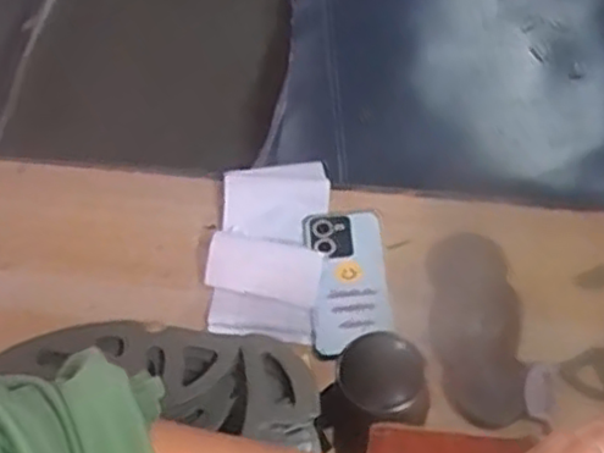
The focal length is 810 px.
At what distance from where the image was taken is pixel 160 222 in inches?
35.43

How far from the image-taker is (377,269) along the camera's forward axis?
838 mm

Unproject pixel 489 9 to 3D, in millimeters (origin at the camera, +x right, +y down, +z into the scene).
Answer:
(319, -369, 1361)

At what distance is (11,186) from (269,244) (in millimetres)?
323

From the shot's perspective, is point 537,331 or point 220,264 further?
point 220,264

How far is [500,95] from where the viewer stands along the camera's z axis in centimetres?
125.3

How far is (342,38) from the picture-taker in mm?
1345

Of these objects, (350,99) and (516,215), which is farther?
(350,99)

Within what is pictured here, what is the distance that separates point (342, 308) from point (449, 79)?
0.60 m

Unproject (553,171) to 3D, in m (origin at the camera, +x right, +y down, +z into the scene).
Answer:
(0.356, -0.078, 1.121)

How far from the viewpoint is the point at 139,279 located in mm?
860

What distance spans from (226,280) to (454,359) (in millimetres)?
247

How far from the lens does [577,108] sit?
122.6 cm

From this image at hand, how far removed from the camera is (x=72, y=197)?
945mm

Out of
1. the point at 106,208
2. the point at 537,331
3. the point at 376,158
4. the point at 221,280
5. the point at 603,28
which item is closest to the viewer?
the point at 537,331

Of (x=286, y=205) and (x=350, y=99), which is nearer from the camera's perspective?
(x=286, y=205)

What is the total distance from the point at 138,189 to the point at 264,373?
1.495 feet

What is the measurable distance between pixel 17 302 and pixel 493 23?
2.918 feet

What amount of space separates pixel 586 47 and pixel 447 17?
0.24 metres

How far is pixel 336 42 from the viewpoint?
134.4 cm

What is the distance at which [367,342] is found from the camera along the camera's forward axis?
1.839ft

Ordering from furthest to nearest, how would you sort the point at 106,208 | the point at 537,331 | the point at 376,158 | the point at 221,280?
the point at 376,158, the point at 106,208, the point at 221,280, the point at 537,331

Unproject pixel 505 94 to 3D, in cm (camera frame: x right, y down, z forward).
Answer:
(32.0, -20.7, 125.2)
